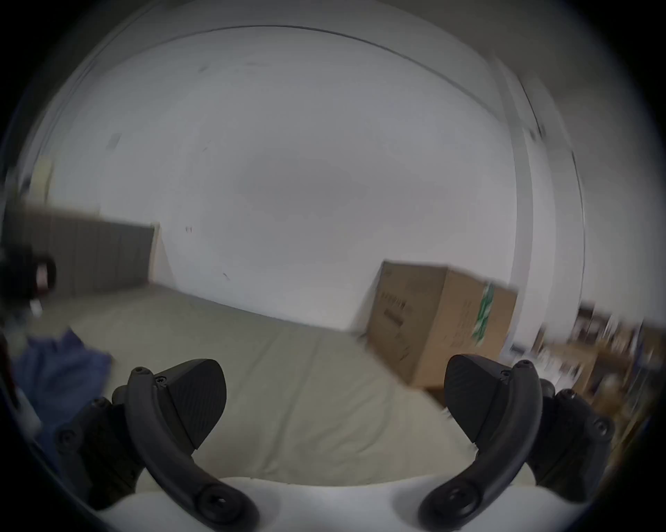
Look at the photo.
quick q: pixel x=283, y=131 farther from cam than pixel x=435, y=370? yes
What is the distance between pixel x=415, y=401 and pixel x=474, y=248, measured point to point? 49.8in
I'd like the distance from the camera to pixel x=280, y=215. 43.8in
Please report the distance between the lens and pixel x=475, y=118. 46.8in
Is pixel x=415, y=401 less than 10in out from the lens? no
